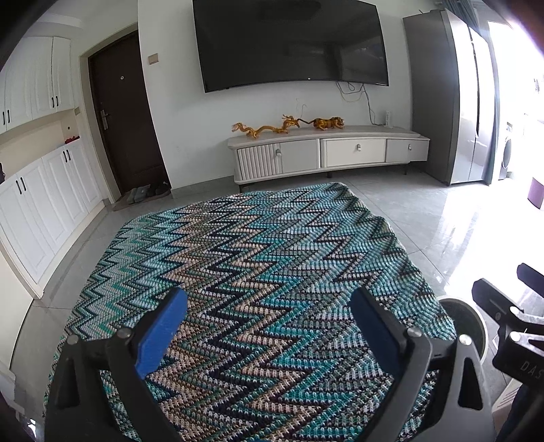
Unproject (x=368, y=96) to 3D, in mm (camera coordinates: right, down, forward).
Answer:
(891, -1184, 1434)

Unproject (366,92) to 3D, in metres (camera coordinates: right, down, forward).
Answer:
(0.865, -1.211, 1.411)

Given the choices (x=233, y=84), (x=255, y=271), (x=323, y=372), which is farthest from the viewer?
(x=233, y=84)

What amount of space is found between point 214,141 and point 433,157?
6.612ft

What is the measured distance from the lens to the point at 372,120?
1571 millimetres

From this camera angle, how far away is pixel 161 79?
114.4cm

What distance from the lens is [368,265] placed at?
0.864ft

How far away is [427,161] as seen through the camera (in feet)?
5.09

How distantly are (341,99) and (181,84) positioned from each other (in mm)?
1306

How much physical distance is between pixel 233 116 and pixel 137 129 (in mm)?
1267

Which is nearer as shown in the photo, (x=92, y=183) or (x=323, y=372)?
(x=323, y=372)

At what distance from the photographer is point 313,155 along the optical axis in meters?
1.42

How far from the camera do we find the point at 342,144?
1.39 meters

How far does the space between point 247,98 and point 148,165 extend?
1.42 metres

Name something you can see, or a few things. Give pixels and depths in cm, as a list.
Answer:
- zigzag blanket (258, 272): 28.5 cm

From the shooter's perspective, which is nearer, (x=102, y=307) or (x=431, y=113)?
(x=102, y=307)

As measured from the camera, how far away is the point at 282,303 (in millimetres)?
239

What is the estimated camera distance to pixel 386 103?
1.48m
